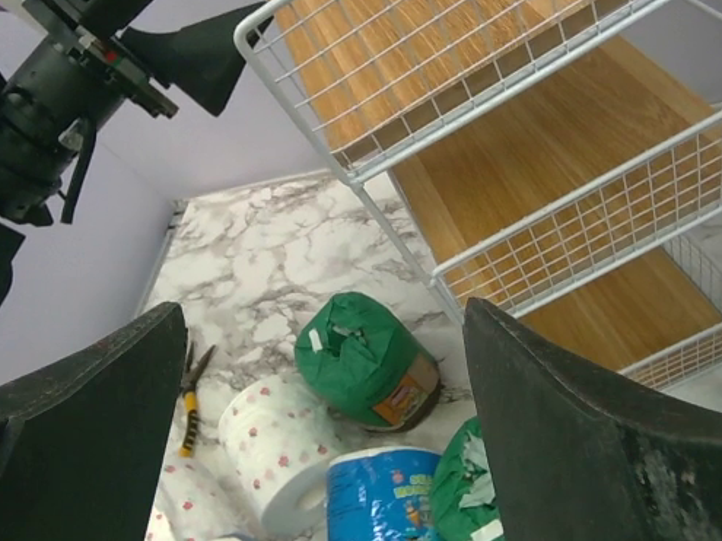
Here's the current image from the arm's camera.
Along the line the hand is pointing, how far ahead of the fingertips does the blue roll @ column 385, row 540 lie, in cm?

2.3

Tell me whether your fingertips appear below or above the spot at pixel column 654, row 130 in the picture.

Below.

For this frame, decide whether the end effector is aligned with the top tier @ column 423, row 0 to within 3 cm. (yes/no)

No.

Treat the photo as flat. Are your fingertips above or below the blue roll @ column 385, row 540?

Above.

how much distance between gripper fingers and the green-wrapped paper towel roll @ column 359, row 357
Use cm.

37.8

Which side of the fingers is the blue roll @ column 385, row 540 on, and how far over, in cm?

right: 3.7

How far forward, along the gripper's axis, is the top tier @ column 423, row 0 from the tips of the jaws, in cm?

16.4

